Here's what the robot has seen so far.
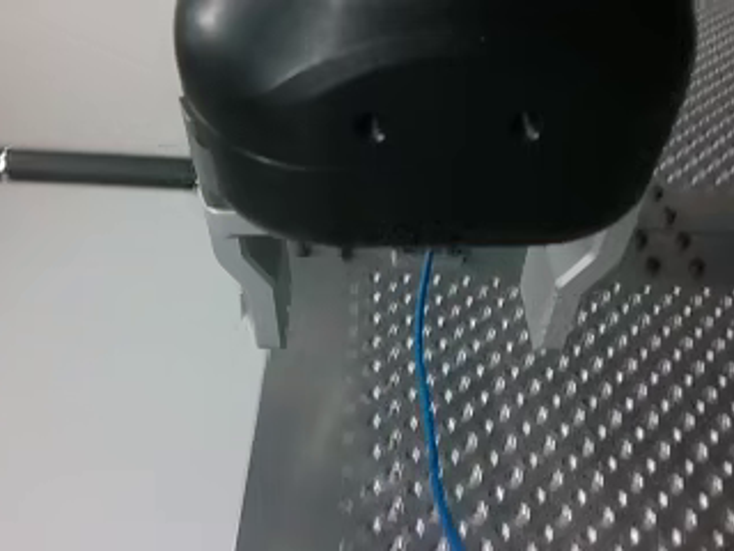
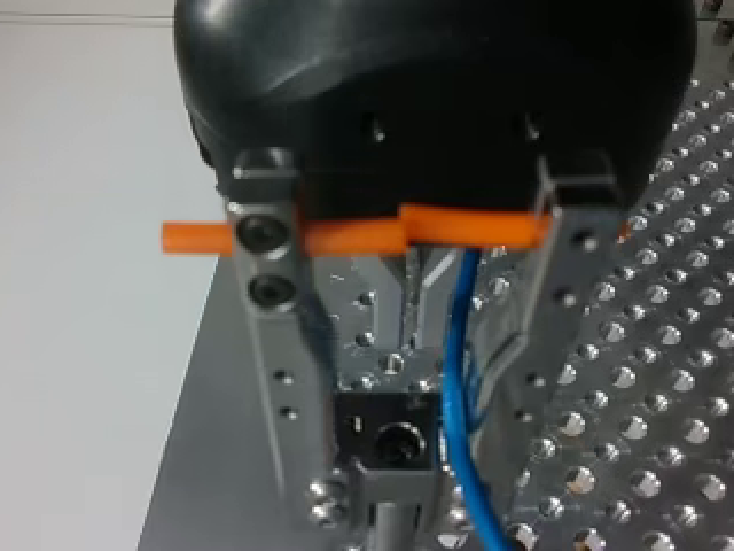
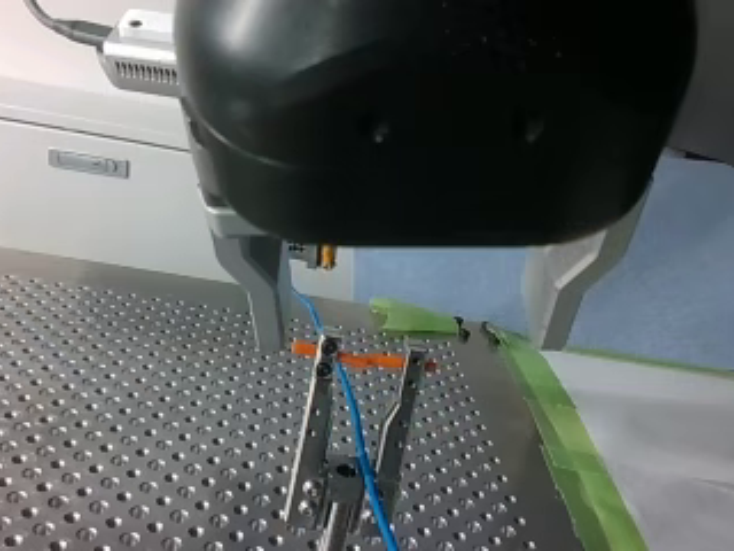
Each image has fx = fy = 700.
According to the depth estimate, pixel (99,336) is 516 mm from the camera.
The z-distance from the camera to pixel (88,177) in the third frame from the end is 608 mm.
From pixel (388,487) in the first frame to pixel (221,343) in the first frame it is 156 mm.
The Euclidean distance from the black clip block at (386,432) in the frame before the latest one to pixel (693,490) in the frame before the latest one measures 165 mm.
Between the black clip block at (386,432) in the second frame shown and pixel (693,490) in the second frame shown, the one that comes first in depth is the black clip block at (386,432) in the second frame shown.
